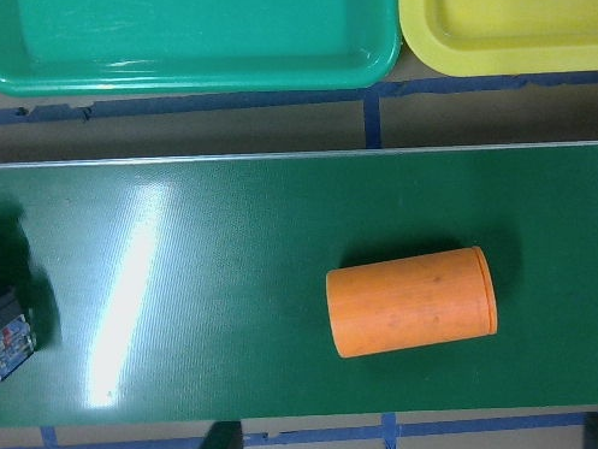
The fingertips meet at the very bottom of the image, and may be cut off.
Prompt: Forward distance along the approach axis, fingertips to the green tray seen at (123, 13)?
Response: 19.4 cm forward.

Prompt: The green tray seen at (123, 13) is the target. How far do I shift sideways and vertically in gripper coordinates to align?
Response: Move 16.1 cm to the left and 17.1 cm up.

